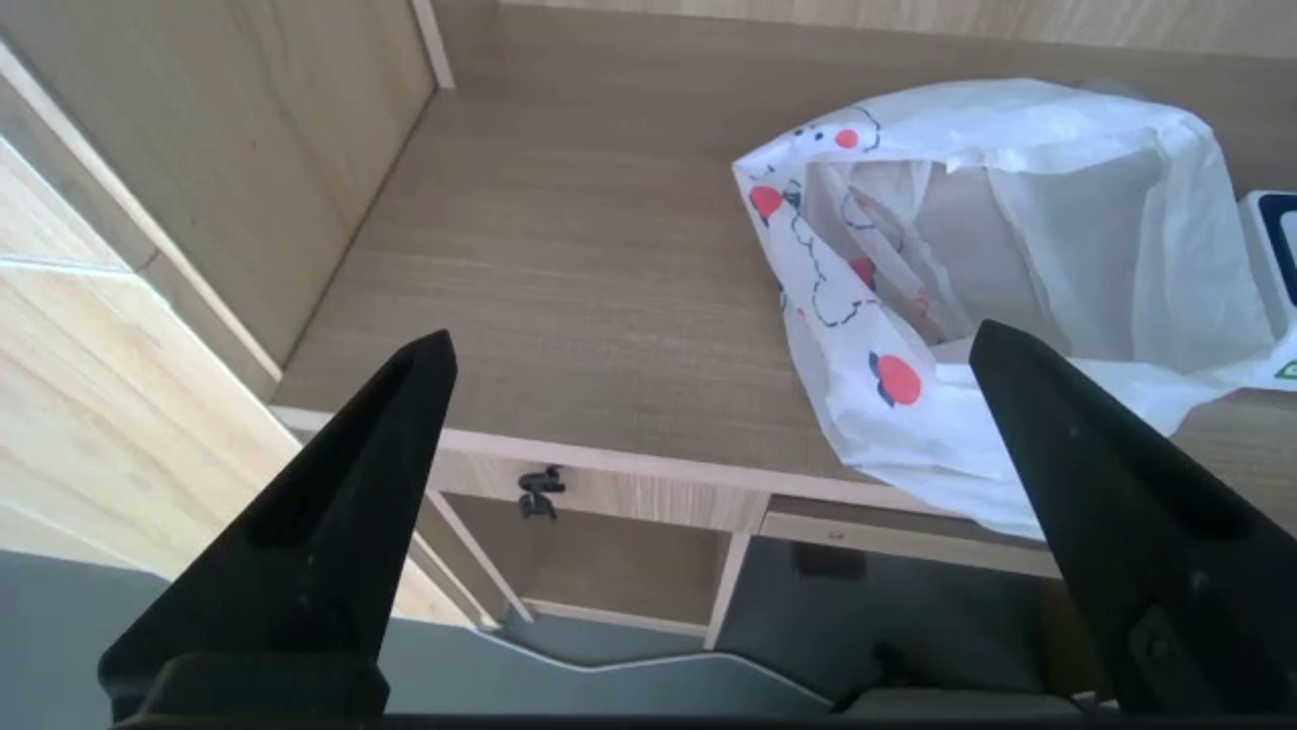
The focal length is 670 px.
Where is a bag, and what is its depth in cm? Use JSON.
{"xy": [1014, 264], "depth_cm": 46.6}
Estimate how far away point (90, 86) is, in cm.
27.5
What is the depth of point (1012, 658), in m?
1.00
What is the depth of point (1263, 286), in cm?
40.1
